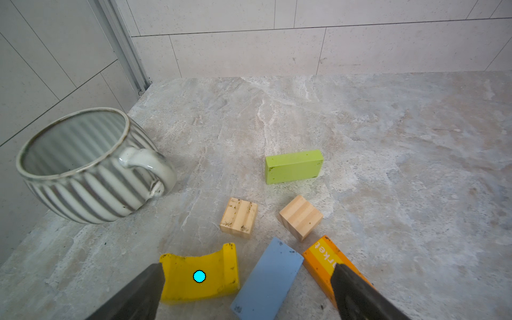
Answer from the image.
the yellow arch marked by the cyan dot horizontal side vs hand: left
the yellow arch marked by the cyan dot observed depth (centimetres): 15
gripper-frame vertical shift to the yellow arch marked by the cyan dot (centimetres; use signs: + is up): -5
